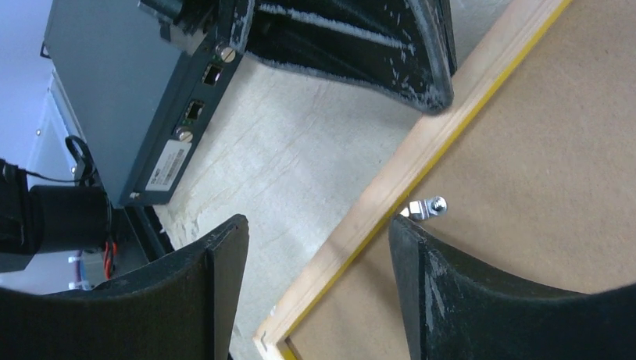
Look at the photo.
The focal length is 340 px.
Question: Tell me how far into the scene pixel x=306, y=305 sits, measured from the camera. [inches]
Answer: 6.9 inches

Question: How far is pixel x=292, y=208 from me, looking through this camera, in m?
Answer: 0.208 meters

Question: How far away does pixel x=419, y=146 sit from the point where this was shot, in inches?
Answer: 5.5 inches

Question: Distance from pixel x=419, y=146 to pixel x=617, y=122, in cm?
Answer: 6.5 centimeters

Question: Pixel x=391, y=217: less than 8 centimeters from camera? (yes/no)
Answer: no

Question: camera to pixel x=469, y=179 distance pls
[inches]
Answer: 5.4 inches

